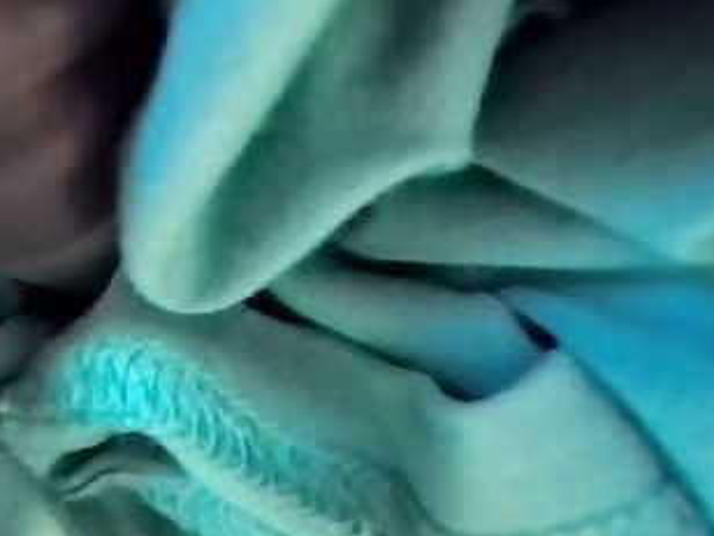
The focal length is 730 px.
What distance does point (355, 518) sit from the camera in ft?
0.257

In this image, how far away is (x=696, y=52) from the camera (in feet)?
0.250

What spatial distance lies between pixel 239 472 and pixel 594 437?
36 mm

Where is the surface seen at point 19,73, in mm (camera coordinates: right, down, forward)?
(-33, -19, 69)

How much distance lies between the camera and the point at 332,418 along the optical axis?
7.8 cm

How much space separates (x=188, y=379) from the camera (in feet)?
0.251

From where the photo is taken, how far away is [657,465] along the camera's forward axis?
0.260ft

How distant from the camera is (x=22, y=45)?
0.220 ft

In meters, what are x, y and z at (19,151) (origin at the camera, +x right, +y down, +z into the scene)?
(-0.036, -0.012, 0.074)

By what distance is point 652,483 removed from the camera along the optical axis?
0.079m

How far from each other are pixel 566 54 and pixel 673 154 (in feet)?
0.048

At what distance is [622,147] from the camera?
0.247 feet

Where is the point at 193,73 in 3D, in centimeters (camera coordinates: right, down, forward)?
(-1.3, -1.6, 5.9)

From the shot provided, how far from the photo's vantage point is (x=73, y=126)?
0.241 feet
